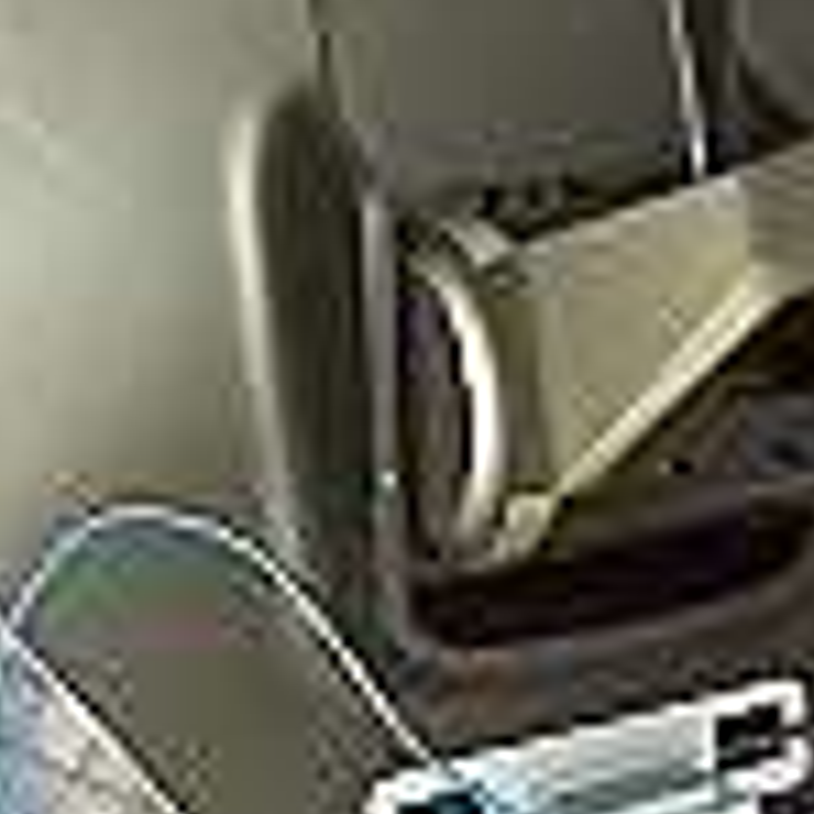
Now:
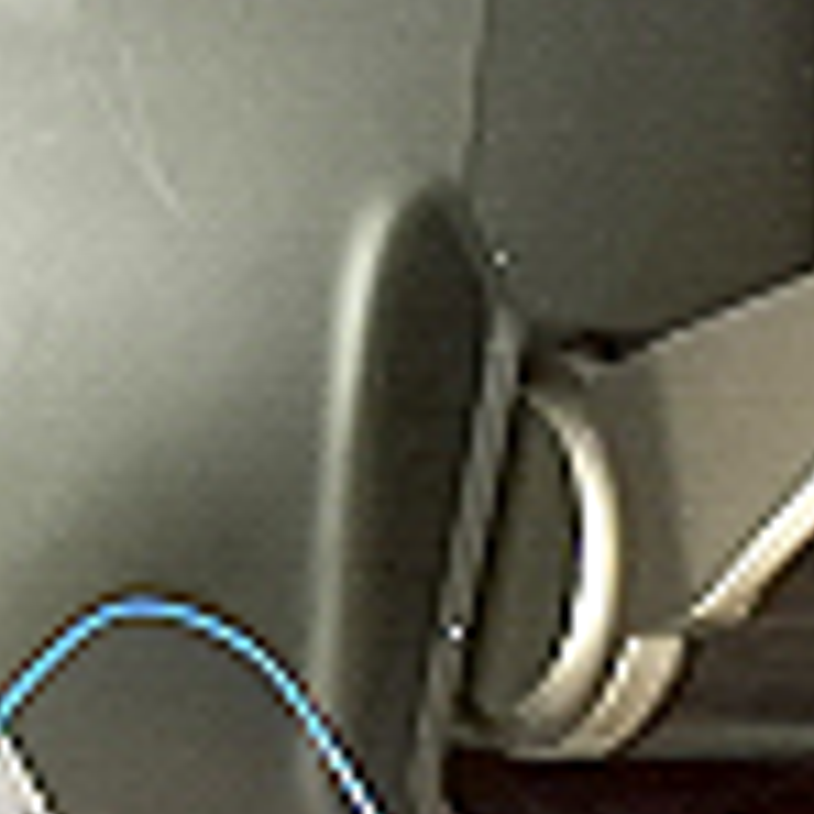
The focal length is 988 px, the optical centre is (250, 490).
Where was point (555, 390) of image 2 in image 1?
[430, 250]
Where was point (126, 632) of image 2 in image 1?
[106, 541]
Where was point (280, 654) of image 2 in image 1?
[247, 528]
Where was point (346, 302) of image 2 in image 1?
[237, 213]
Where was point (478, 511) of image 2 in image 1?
[386, 369]
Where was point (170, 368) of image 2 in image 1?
[96, 306]
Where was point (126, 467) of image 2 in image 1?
[78, 401]
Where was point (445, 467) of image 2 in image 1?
[350, 338]
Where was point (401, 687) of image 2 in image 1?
[357, 536]
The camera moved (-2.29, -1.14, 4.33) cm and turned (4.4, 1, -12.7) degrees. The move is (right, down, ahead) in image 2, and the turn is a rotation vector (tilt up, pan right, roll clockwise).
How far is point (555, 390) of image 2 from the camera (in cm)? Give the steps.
In image 1: (430, 250)
Lens distortion: small
Corrected for the turn = (430, 250) rotated by (-4.4, -1, 12.7) degrees = (449, 372)
Disparity in x = 449 - 555 = -106 px
Pixels from centre = 449 - 250 = 199 px
Depth = (focal length * move right - pixels from centre * move ahead) / disparity = (988 * (-2.29) - 199 * 4.33) / (-106) = (-2262.52 - 861.67) / (-106) = -3124.19 / (-106) = 29.5 cm
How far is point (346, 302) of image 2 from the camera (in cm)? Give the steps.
In image 1: (237, 213)
Lens distortion: small
Corrected for the turn = (237, 213) rotated by (-4.4, -1, 12.7) degrees = (272, 295)
Disparity in x = 272 - 346 = -74 px
Pixels from centre = 272 - 250 = 22 px
Depth = (focal length * move right - pixels from centre * move ahead) / disparity = (988 * (-2.29) - 22 * 4.33) / (-74) = (-2262.52 - 95.26) / (-74) = -2357.78 / (-74) = 31.9 cm
